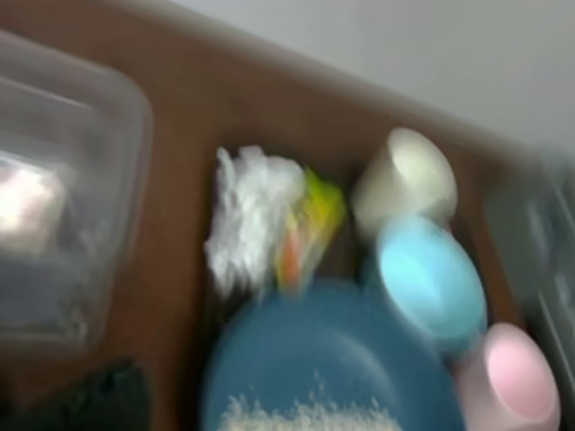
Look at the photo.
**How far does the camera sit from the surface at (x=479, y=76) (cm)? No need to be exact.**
70 cm

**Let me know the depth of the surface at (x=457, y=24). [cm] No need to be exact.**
63 cm

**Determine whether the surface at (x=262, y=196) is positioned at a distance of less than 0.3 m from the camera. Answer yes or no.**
No

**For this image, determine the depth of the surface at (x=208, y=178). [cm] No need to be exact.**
48 cm

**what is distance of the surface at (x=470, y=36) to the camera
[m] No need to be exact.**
0.64 m

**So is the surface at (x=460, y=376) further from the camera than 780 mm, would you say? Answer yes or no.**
No

